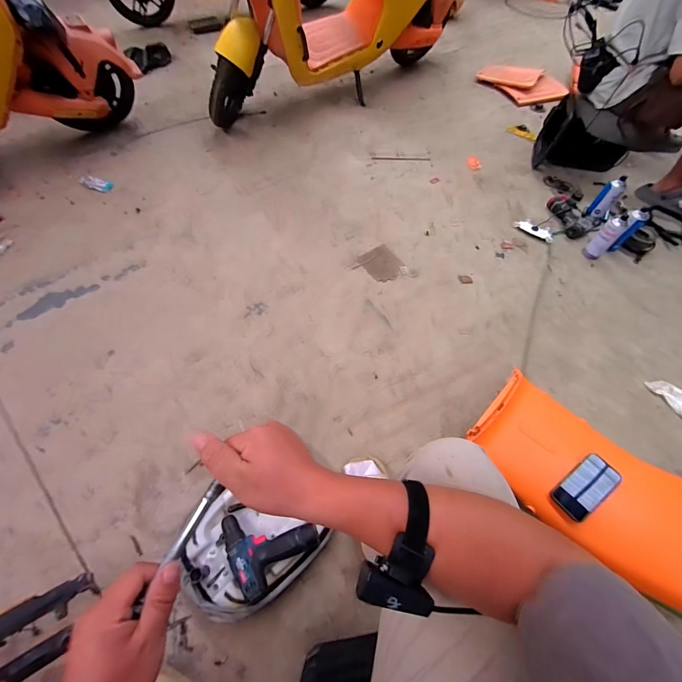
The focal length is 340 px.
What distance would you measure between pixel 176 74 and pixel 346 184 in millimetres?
1278

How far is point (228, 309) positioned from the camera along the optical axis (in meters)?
1.091

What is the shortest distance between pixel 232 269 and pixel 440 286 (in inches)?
28.52

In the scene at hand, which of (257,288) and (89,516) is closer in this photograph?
(89,516)

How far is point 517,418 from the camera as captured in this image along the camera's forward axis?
2.929 ft

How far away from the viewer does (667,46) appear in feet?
3.411

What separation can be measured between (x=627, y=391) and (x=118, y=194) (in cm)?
193.3

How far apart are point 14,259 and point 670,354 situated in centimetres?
225.2

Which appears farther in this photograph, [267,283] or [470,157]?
[470,157]

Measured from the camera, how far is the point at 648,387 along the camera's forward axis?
3.323ft

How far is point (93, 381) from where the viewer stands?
97.2 cm

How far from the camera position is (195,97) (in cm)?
172.3

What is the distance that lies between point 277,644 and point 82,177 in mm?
1761

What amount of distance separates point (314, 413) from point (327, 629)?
474 millimetres

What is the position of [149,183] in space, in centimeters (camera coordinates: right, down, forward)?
(-79.5, -65.6, 140.2)

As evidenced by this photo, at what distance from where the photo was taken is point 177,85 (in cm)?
177.7

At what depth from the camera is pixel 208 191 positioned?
4.443 feet

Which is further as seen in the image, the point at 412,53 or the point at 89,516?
the point at 412,53

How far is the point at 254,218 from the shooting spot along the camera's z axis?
1274 millimetres

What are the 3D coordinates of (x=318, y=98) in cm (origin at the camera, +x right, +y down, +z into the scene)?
(-11.7, -124.1, 172.5)

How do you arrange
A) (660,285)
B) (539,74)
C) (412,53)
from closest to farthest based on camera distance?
(660,285)
(539,74)
(412,53)

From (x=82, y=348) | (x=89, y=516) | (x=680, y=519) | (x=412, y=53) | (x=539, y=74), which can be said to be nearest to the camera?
(x=680, y=519)

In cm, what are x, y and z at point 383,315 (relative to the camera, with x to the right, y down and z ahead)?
(13.9, -8.4, 109.5)
